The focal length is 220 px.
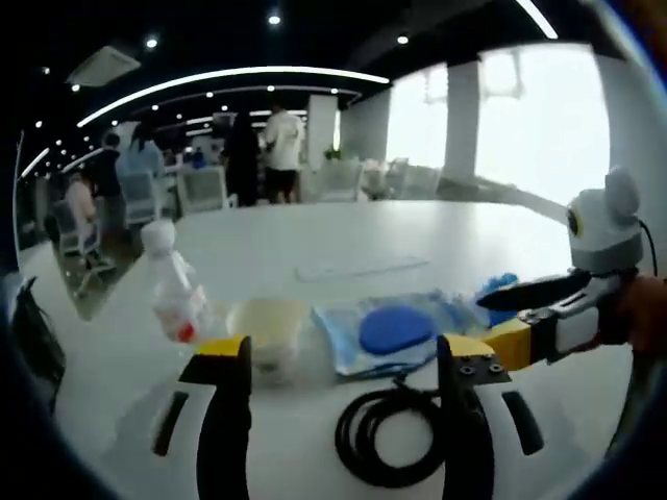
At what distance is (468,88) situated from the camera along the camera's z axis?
2.01 m

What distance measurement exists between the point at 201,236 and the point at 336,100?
18.280ft

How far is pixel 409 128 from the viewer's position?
342.0cm

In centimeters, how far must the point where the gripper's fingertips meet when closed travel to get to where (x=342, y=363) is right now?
12.0

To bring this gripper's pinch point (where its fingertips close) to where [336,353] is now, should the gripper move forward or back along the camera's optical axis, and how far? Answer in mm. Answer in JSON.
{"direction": "forward", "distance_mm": 100}

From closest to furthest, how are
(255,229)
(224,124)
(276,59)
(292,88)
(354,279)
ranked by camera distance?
1. (354,279)
2. (255,229)
3. (224,124)
4. (276,59)
5. (292,88)

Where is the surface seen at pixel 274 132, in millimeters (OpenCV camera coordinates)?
(-704, -1161, 2011)

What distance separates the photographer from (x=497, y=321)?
26.8cm

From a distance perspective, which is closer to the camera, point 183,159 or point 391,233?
point 391,233

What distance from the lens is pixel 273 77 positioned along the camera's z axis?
351.3cm

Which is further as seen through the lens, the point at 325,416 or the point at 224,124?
the point at 224,124

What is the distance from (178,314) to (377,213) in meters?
0.78

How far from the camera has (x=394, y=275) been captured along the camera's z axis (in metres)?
0.42

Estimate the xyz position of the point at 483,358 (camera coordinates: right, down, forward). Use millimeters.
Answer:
(63, 51, 75)

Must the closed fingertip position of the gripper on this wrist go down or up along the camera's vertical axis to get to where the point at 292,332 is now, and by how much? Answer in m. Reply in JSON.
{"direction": "down", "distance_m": 0.028}

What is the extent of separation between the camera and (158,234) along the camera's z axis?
13.3cm

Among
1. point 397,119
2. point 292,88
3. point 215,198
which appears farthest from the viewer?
point 292,88

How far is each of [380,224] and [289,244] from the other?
0.32m

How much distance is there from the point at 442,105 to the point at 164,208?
3849mm

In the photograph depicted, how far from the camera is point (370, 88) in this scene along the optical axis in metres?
4.27

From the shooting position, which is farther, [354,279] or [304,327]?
[354,279]

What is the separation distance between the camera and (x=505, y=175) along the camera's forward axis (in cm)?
184.6

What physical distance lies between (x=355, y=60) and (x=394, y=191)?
2.86 meters

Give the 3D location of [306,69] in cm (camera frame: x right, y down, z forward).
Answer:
(-62.0, -305.5, 292.2)

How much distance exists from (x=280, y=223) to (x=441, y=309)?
0.55 meters

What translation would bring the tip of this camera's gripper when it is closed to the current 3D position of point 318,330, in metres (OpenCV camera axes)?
(-0.030, 0.065, 0.156)

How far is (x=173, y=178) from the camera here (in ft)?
7.62
